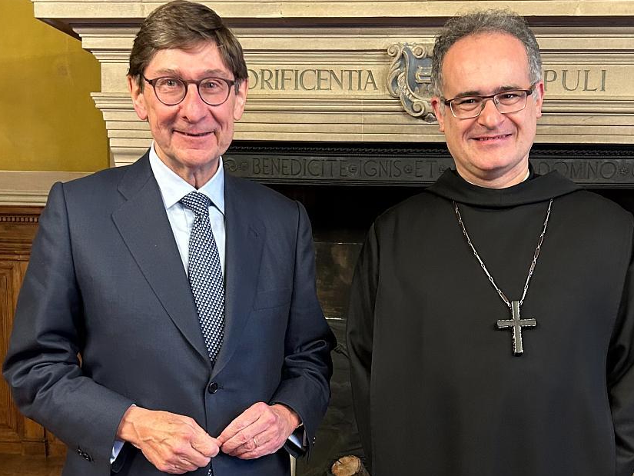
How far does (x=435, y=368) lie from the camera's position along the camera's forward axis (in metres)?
1.57

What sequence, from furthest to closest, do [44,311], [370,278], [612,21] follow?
[612,21], [370,278], [44,311]

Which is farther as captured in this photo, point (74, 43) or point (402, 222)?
point (74, 43)

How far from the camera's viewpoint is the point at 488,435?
1528mm

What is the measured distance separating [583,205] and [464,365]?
471 mm

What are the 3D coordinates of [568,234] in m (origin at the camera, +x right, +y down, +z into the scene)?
(0.58, -0.01, 1.54)

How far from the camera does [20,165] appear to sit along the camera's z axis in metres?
3.57

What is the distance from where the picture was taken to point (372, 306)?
171 cm

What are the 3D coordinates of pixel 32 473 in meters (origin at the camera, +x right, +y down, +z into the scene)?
(-1.42, 1.18, 3.51)

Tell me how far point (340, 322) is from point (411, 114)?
125 cm

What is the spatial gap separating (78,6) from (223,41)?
1.44m

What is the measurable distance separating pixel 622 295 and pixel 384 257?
56cm

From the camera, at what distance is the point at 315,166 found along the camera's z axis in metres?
2.77

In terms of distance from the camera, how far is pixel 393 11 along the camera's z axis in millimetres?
2467

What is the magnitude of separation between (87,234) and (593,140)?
190cm

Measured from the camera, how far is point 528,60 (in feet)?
4.77

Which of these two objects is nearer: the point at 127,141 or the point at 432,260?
the point at 432,260

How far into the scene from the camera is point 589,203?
1574 millimetres

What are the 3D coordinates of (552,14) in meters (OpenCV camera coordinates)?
(0.84, -0.80, 2.38)

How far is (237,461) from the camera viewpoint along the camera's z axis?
1484 millimetres

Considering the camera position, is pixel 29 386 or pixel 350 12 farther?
pixel 350 12

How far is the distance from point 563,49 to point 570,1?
167 millimetres

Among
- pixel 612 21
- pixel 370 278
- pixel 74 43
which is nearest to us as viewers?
pixel 370 278
